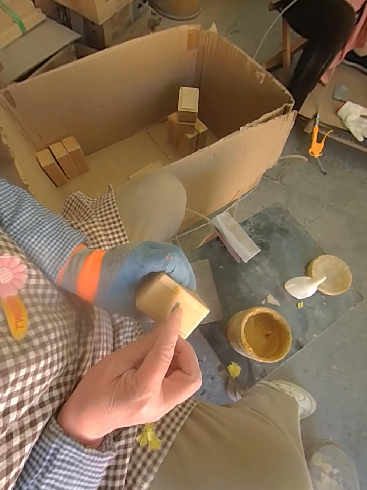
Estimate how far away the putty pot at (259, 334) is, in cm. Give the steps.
Edge pixels: (226, 334), (292, 334)
Physical size ≈ 11.5 cm
Size in the image = 292 − 226 = 66 px
Focal length ≈ 230 px
Distance from the camera = focal length × physical size / size in the image = 230 × 11.5 / 66 = 40.1 cm
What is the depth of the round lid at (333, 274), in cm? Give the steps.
Edge pixels: (307, 275), (352, 275)
Physical size ≈ 9.6 cm
Size in the image = 352 − 307 = 45 px
Distance from the camera = focal length × physical size / size in the image = 230 × 9.6 / 45 = 49.1 cm
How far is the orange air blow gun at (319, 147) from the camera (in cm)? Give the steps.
Edge pixels: (317, 112), (325, 174)
Physical size ≈ 30.6 cm
Size in the image = √((325 − 317)² + (174 − 112)²) = 63 px
Distance from the camera = focal length × physical size / size in the image = 230 × 30.6 / 63 = 111.7 cm
